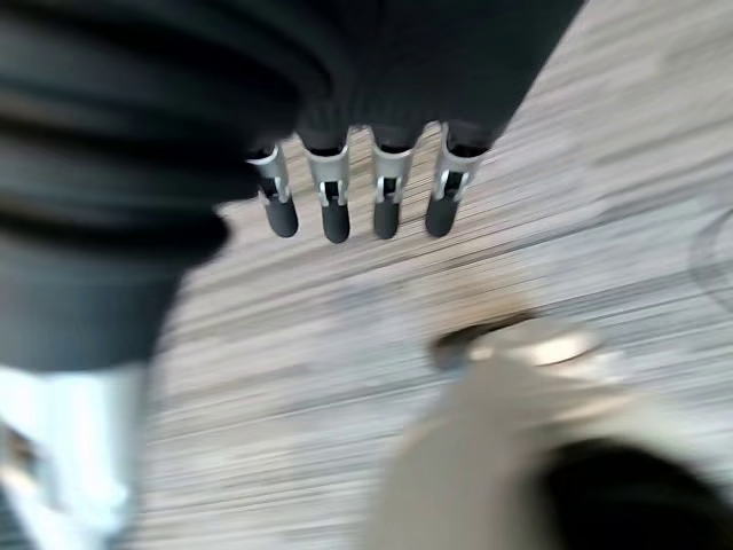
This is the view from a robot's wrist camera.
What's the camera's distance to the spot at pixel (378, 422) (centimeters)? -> approximately 61.9cm
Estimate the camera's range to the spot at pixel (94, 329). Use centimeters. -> approximately 10.3cm
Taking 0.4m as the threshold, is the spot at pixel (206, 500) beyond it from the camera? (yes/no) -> yes
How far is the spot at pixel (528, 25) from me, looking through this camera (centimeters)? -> approximately 6.1cm
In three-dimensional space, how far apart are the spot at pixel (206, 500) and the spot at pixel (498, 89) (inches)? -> approximately 34.2in
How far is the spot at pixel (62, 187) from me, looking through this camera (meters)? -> approximately 0.074m
